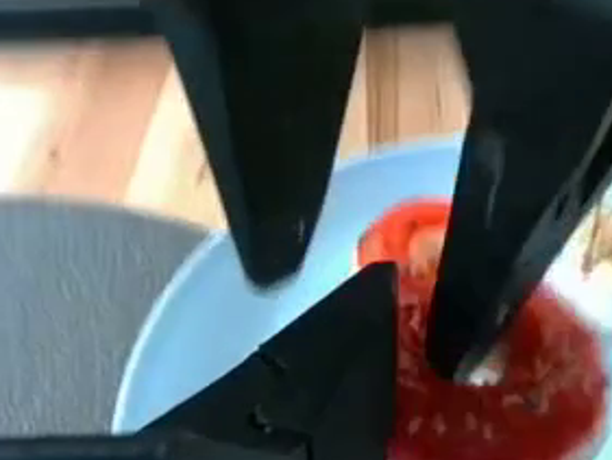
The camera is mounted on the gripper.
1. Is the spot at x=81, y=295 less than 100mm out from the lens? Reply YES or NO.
NO
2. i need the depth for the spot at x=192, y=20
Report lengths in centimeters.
approx. 11.2cm
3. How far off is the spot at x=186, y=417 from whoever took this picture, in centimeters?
approx. 6.6cm
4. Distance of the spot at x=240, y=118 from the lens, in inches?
approx. 4.8in
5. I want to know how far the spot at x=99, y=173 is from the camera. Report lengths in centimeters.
approx. 29.1cm
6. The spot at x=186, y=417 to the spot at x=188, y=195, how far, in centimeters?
approx. 21.8cm
